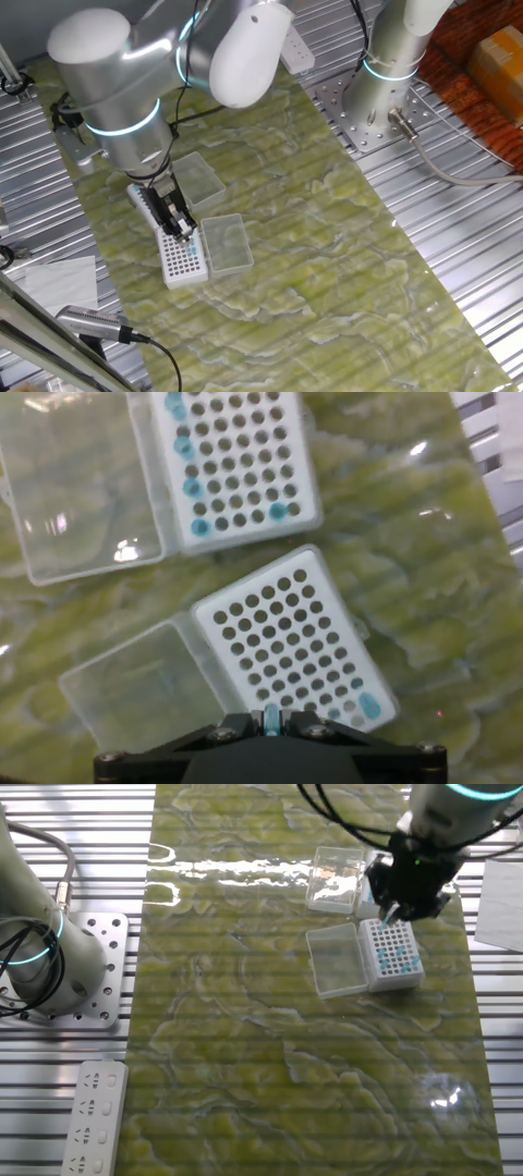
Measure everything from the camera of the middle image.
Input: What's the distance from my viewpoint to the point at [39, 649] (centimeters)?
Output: The camera is 39.7 cm from the point at [39, 649].
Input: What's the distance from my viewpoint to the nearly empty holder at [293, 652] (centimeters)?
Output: The camera is 31.8 cm from the nearly empty holder at [293, 652].
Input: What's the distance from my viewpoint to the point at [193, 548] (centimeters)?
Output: The camera is 31.6 cm from the point at [193, 548].
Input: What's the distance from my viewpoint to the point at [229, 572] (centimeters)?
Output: The camera is 37.7 cm from the point at [229, 572].
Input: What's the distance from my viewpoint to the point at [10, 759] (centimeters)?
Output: The camera is 41.3 cm from the point at [10, 759].
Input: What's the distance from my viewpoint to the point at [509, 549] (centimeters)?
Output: The camera is 36.2 cm from the point at [509, 549].
